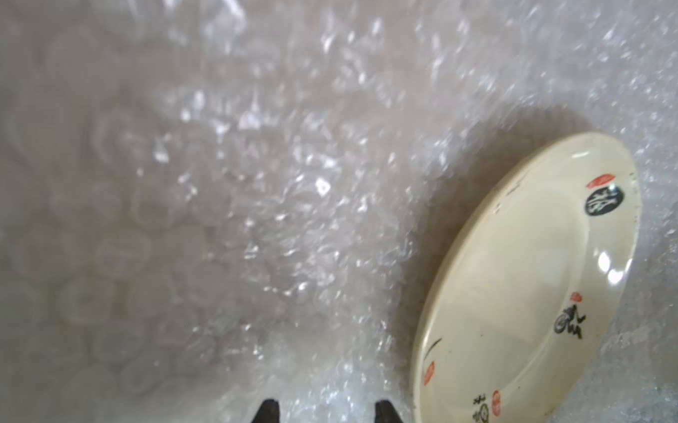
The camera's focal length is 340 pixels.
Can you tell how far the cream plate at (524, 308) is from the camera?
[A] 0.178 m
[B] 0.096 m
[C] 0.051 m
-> A
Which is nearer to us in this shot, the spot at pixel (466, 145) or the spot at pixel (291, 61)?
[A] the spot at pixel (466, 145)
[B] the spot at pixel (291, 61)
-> B
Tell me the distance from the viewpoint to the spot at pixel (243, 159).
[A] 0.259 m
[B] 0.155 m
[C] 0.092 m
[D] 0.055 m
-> C
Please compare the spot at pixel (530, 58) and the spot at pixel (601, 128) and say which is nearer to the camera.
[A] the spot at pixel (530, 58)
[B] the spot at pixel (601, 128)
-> A
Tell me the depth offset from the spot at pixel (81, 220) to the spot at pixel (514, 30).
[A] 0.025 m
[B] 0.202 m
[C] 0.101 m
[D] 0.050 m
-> D
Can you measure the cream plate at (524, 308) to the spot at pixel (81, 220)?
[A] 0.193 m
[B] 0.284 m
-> A
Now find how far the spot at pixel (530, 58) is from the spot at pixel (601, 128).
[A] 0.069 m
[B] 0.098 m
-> A
